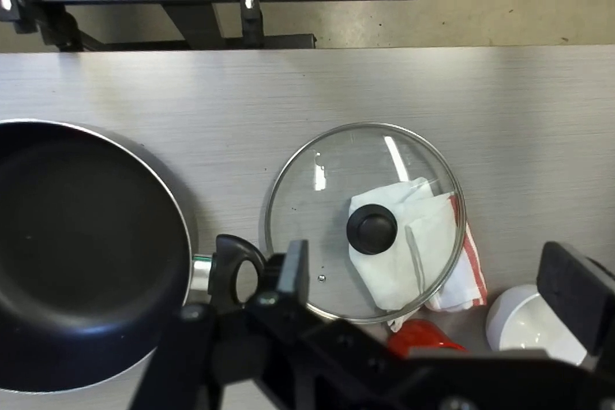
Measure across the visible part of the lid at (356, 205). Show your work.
Physical size ≈ 24.4 cm
Opposite edges: (310, 141), (425, 300)
Size in the image = √((425 - 310)² + (300 - 141)²) = 196 px
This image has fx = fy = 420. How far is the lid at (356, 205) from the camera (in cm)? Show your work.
Distance = focal length · physical size / size in the image = 420 · 24.4 / 196 = 52.3 cm
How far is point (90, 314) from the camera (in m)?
0.481
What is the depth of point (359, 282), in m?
0.544
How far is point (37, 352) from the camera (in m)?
0.436
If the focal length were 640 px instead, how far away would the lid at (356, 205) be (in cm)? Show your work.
Distance = focal length · physical size / size in the image = 640 · 24.4 / 196 = 79.7 cm
